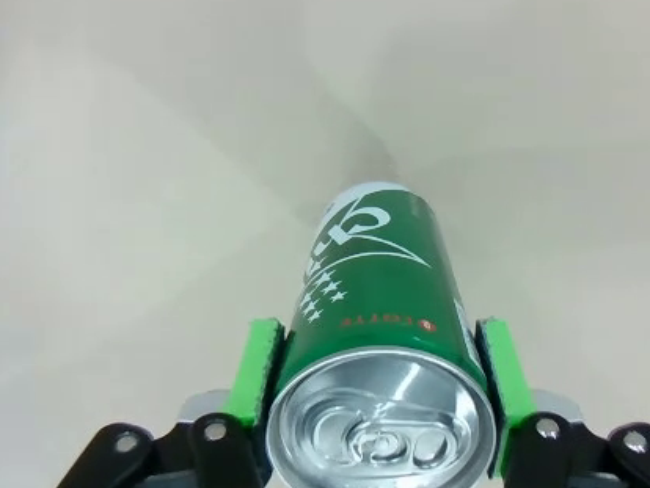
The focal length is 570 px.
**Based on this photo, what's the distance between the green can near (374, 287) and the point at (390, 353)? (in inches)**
Approx. 1.0 inches.

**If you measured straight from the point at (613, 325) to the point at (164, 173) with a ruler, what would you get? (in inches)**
Approx. 9.9 inches.

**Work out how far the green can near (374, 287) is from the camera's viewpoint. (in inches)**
Approx. 5.2 inches.

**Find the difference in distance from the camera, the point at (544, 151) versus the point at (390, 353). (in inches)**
Approx. 5.7 inches.

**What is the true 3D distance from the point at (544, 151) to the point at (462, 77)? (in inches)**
Approx. 2.1 inches.

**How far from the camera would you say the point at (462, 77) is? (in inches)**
Approx. 9.7 inches.

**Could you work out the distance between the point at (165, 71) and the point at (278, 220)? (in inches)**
Approx. 3.5 inches.

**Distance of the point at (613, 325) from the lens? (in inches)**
Approx. 11.4 inches.

